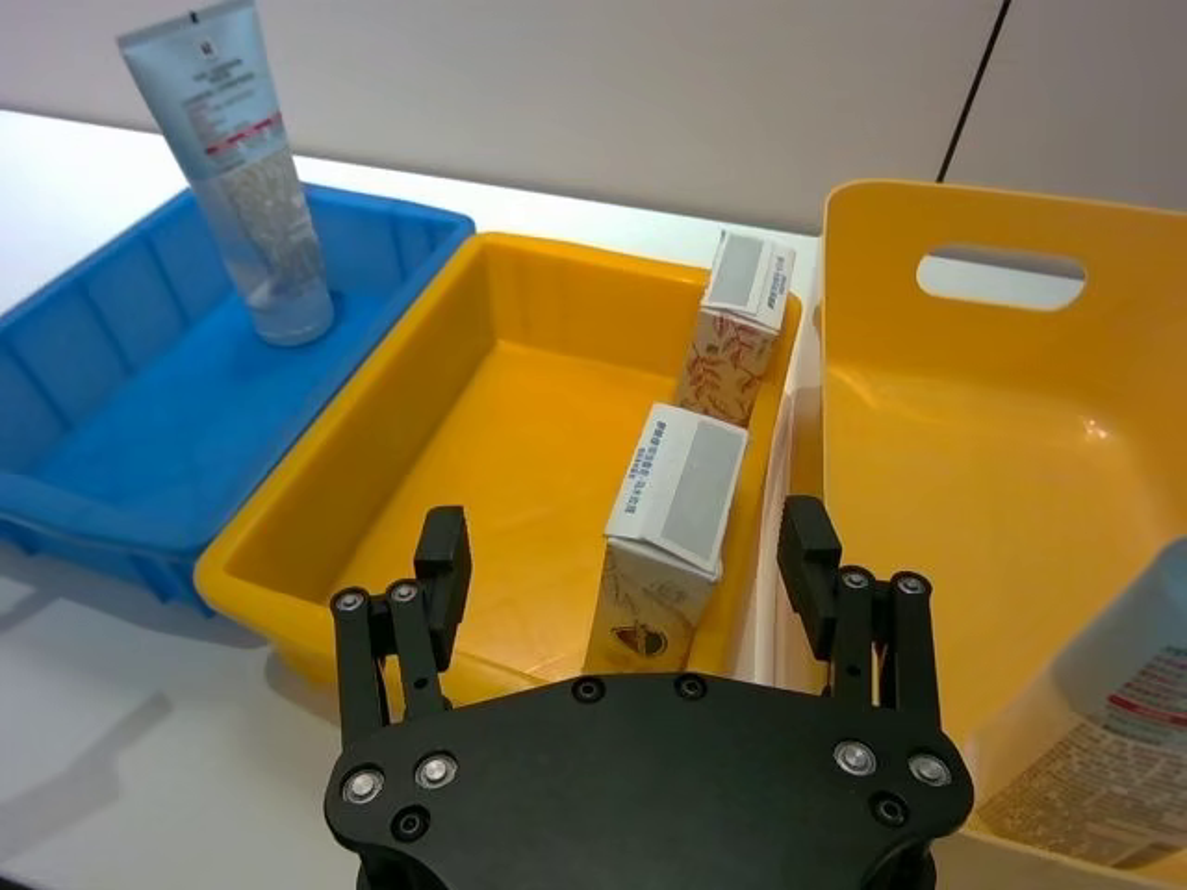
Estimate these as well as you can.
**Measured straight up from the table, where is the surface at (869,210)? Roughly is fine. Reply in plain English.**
It's 106 millimeters up.

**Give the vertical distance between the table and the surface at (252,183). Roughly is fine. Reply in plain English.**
It's 106 millimeters up.

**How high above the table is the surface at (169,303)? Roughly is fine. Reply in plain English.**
It's 27 millimeters up.

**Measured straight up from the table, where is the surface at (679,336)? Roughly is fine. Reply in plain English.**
It's 38 millimeters up.

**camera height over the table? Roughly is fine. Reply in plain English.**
The camera is at 285 millimeters.

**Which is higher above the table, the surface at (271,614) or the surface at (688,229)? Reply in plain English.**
The surface at (271,614) is higher.

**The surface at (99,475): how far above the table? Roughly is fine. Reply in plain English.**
It's 0 millimeters up.

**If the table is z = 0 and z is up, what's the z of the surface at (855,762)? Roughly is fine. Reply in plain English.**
It's 190 millimeters up.

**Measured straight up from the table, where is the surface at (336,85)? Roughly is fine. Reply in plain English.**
It's 60 millimeters up.

